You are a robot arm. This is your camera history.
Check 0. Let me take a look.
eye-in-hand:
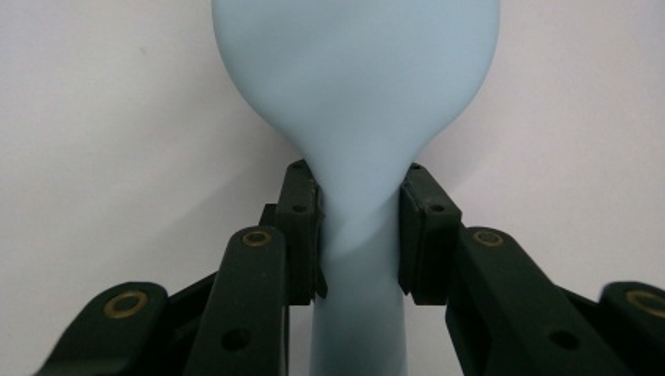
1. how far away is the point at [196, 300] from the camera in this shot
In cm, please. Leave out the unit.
6.9
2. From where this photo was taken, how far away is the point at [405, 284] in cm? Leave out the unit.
9.0
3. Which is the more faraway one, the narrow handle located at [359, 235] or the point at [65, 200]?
point at [65, 200]
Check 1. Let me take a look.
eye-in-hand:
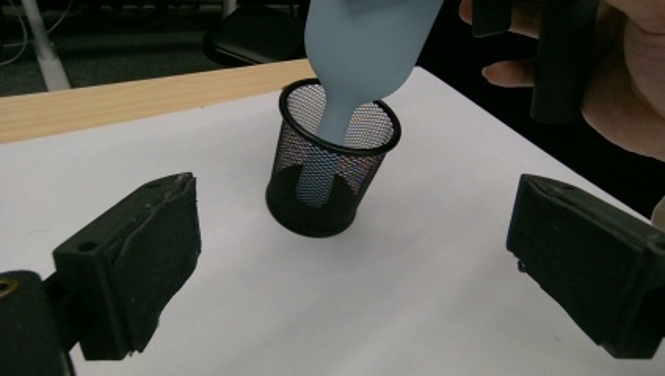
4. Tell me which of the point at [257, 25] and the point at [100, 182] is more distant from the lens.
point at [257, 25]
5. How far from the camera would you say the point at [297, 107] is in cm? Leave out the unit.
26.4
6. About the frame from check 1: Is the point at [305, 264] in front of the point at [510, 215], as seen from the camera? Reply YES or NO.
YES
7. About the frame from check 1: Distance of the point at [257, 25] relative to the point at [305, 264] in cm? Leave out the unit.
100.9
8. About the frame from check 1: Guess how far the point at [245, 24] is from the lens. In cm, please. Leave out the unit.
105.3
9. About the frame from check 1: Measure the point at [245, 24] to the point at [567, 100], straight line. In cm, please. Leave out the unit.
106.2
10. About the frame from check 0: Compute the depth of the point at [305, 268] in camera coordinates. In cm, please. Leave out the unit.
8.0
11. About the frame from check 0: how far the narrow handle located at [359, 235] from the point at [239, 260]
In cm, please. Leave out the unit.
3.6
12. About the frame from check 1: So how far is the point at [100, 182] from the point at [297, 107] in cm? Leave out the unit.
16.7
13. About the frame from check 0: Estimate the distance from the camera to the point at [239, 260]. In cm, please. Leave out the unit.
6.6
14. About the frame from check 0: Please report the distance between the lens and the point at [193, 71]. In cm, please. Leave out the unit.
13.7
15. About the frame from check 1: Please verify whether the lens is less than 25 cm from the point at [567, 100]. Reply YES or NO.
YES
